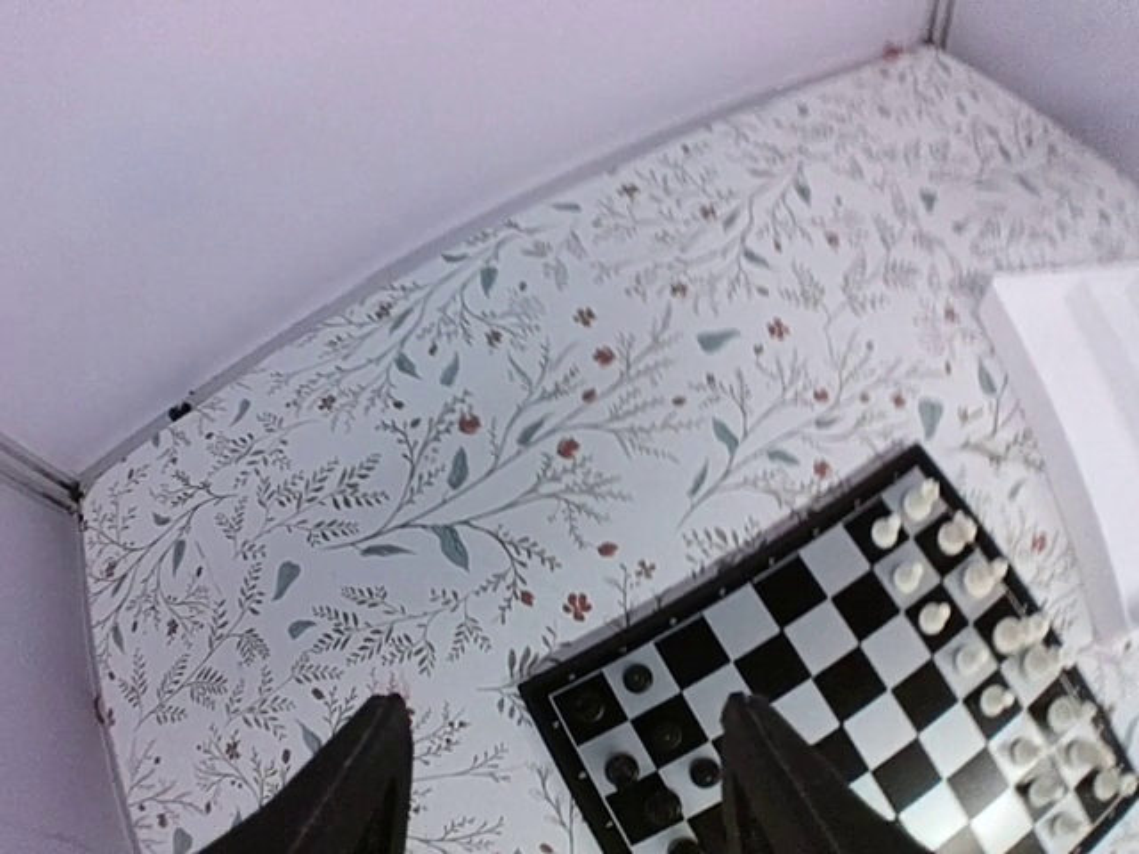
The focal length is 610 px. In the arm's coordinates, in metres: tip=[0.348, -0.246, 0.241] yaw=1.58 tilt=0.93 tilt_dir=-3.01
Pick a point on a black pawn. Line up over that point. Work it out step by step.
Black pawn: pixel (638, 676)
Spot straight below the gripper: (638, 713)
Gap right in the image ≈ -0.001 m
Gap up in the image ≈ 0.021 m
Image right, in the arm's axes = (cos(yaw), sin(yaw)) = (cos(1.58), sin(1.58)) = (-0.009, 1.000)
Image up, in the arm's axes = (-sin(yaw), cos(yaw)) = (-1.000, -0.009)
Move = gap right · image right + gap up · image up = -0.001 · (-0.009, 1.000) + 0.021 · (-1.000, -0.009) = (-0.021, -0.001) m
Goal = tip + move = (0.348, -0.246) + (-0.021, -0.001) = (0.327, -0.247) m
Length of the move = √((-0.021)² + (-0.001)²) = 0.021 m
Lined up before the move (within 0.02 m)? 0.021 ≥ 0.02, so no
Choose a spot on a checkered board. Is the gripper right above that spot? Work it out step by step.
Checkered board: pixel (805, 627)
Spot straight below the gripper: (638, 713)
Gap right in the image ≈ 0.092 m
Gap up in the image ≈ 0.040 m
Image right, in the arm's axes = (cos(yaw), sin(yaw)) = (cos(1.58), sin(1.58)) = (-0.009, 1.000)
Image up, in the arm's axes = (-sin(yaw), cos(yaw)) = (-1.000, -0.009)
Move = gap right · image right + gap up · image up = 0.092 · (-0.009, 1.000) + 0.040 · (-1.000, -0.009) = (-0.041, 0.092) m
Goal = tip + move = (0.348, -0.246) + (-0.041, 0.092) = (0.307, -0.154) m
Length of the move = √((-0.041)² + 0.092²) = 0.101 m
Lined up (within 0.02 m)? 0.101 ≥ 0.02, so no
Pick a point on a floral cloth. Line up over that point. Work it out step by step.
Floral cloth: pixel (559, 417)
Spot straight below the gripper: (638, 713)
Gap right in the image ≈ -0.047 m
Gap up in the image ≈ 0.194 m
Image right, in the arm's axes = (cos(yaw), sin(yaw)) = (cos(1.58), sin(1.58)) = (-0.009, 1.000)
Image up, in the arm's axes = (-sin(yaw), cos(yaw)) = (-1.000, -0.009)
Move = gap right · image right + gap up · image up = -0.047 · (-0.009, 1.000) + 0.194 · (-1.000, -0.009) = (-0.194, -0.049) m
Goal = tip + move = (0.348, -0.246) + (-0.194, -0.049) = (0.154, -0.295) m
Length of the move = √((-0.194)² + (-0.049)²) = 0.200 m
Lined up before the move (within 0.02 m)? 0.200 ≥ 0.02, so no
